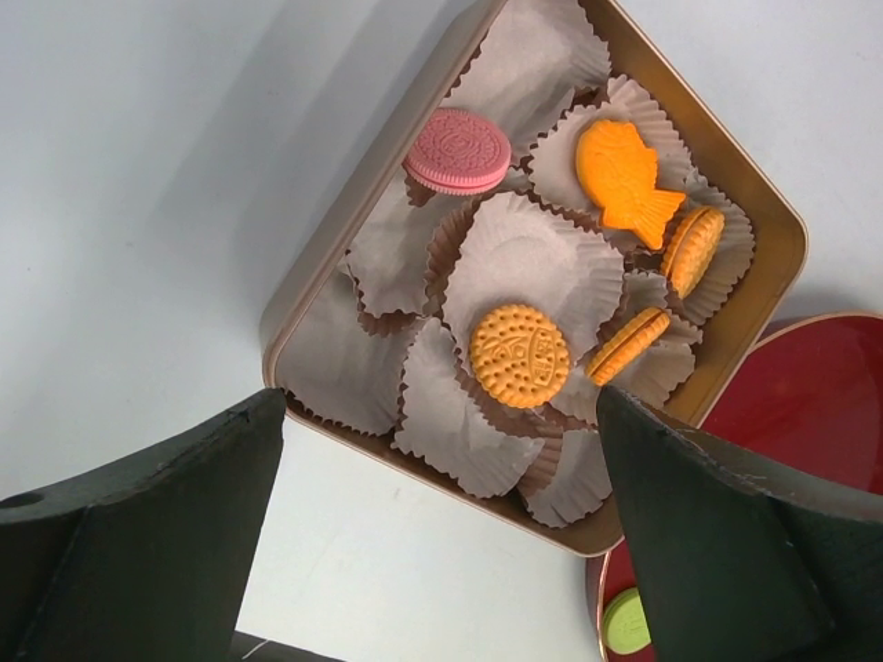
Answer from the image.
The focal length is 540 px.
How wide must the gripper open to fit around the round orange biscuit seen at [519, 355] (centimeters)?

Approx. 4.7 cm

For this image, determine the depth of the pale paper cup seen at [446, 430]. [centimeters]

Approx. 24.6 cm

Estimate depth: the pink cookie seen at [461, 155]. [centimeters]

Approx. 20.9 cm

